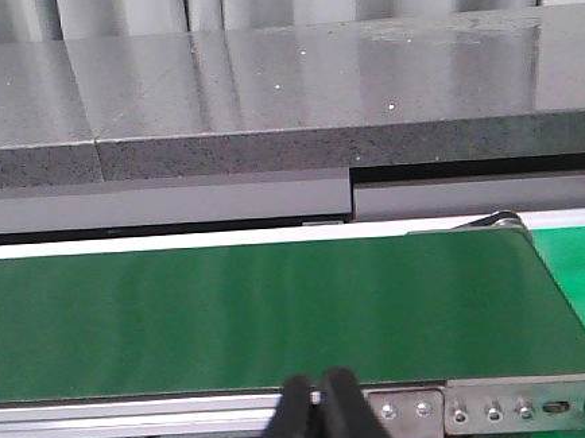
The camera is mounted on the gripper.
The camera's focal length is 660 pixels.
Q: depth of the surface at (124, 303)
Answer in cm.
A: It's roughly 37.4 centimeters from the lens.
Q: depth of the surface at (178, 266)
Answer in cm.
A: It's roughly 41.0 centimeters from the lens.
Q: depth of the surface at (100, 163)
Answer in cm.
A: It's roughly 59.5 centimeters from the lens.
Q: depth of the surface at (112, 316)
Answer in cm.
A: It's roughly 36.3 centimeters from the lens.
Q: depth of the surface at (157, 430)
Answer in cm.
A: It's roughly 30.2 centimeters from the lens.
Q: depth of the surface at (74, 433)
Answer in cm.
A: It's roughly 30.3 centimeters from the lens.
